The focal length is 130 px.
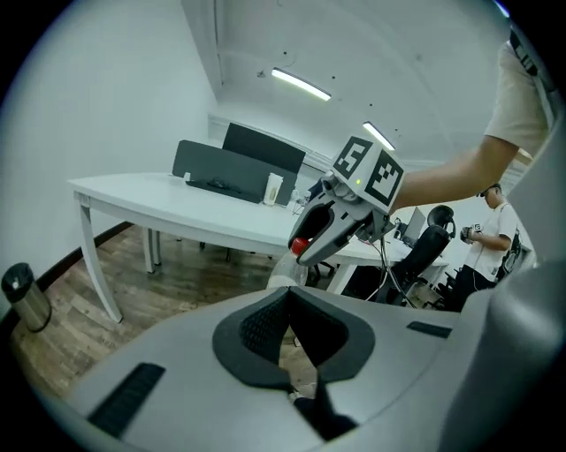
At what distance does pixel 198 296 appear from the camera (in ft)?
2.704

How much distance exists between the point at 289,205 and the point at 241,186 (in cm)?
47.8

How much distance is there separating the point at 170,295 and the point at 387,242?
71.58 inches

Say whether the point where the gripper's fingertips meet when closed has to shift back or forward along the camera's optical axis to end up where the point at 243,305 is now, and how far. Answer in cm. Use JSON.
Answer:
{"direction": "back", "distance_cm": 3.5}

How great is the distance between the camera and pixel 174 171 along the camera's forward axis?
692 mm

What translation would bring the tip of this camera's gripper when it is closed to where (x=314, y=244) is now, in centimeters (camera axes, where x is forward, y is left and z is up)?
(6.9, -3.2, 2.4)

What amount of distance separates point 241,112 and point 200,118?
1.157 meters

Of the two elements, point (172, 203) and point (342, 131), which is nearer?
point (172, 203)

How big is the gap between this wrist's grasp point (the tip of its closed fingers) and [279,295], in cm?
2.0

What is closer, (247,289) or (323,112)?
(247,289)

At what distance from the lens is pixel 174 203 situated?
337mm

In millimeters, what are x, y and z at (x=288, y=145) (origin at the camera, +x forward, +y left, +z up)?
(947, -30, 609)

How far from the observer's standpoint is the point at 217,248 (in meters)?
1.492

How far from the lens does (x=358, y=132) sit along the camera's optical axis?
129.50 inches

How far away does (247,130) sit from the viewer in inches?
32.51

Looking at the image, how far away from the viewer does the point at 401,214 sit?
2901 millimetres

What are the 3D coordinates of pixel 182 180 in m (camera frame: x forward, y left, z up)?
(0.727, 0.667, 0.283)

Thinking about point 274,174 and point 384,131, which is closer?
point 274,174

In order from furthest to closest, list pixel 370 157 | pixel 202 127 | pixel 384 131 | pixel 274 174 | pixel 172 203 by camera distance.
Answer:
1. pixel 384 131
2. pixel 202 127
3. pixel 274 174
4. pixel 172 203
5. pixel 370 157

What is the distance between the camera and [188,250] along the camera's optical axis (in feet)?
4.100

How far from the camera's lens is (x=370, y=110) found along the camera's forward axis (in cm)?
229.4

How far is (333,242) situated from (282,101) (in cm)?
418.9

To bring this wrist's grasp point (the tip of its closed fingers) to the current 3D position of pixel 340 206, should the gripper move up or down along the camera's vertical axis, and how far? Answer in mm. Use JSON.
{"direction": "up", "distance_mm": 77}

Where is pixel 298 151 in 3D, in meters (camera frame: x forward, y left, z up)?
(0.986, -0.108, 0.578)

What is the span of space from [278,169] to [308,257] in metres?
0.802

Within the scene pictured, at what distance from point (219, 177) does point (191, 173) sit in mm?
191

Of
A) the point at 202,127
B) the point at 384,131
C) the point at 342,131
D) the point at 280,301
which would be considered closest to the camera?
the point at 280,301
